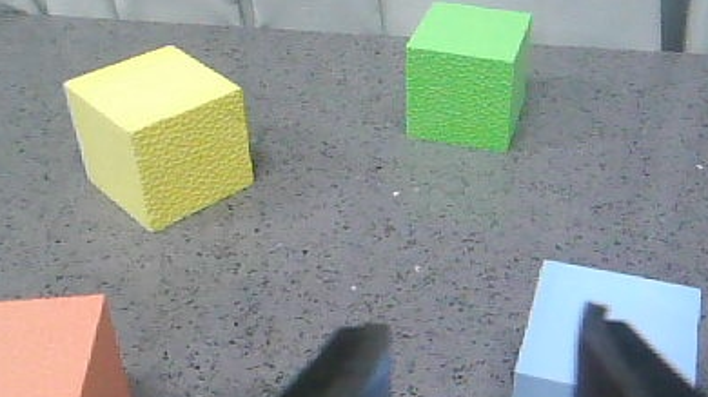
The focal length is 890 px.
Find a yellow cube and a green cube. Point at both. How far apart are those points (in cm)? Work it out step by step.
Yellow cube: at (162, 127), depth ≈ 42.1 cm
Green cube: at (465, 49), depth ≈ 48.8 cm
Offset across the image ≈ 14.9 cm
Depth offset = 48.8 − 42.1 = 6.7 cm
Distance = √(offset across the image² + depth offset²) = √(14.9² + 6.7²) = 16.3 cm
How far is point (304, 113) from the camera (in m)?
0.54
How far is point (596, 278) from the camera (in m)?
0.34
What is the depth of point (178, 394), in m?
0.36
